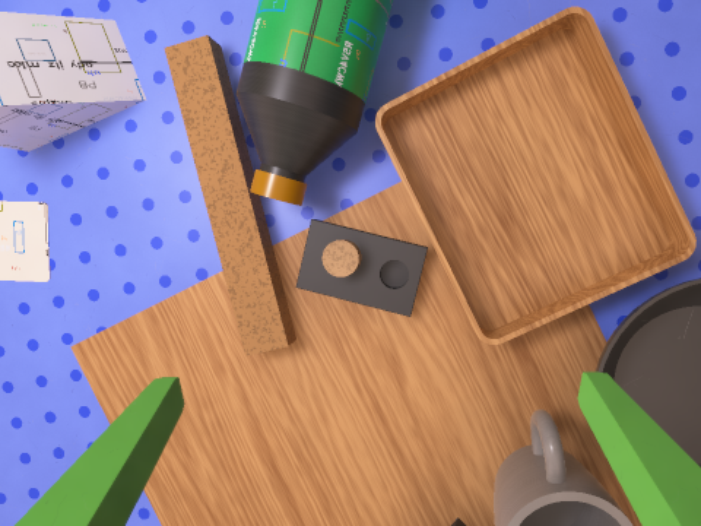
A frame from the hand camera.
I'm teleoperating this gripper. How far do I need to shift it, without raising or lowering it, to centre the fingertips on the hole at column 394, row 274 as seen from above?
12 mm

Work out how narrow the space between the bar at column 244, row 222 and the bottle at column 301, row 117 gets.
10 mm

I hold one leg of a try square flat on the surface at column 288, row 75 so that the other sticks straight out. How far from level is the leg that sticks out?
89 deg

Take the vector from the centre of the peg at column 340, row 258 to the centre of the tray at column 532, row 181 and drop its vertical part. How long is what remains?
119 mm

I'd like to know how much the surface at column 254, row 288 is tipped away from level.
0 deg

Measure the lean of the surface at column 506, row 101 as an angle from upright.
90 deg

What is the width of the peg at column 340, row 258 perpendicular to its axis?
22 mm

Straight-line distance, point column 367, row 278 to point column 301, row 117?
105 mm

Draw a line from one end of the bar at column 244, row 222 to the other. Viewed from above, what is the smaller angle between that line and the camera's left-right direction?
76 deg

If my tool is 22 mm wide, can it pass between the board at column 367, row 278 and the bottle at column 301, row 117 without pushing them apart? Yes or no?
no

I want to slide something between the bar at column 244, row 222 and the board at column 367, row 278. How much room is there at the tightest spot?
11 mm

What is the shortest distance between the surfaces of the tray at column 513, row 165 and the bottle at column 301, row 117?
8 mm

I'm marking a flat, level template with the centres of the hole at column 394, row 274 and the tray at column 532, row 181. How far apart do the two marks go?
96 mm

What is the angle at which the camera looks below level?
80 deg

